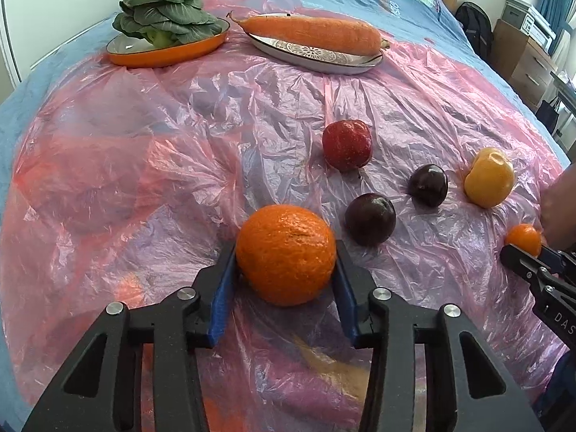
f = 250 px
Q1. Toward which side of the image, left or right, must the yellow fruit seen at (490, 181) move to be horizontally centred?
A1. Left

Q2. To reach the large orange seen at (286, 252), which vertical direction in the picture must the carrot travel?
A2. Down

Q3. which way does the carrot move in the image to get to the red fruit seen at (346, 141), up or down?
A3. Down

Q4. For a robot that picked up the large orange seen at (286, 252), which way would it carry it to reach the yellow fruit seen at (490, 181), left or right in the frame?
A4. Right

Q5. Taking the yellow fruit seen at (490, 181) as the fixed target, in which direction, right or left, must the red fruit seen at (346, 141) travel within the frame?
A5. Right

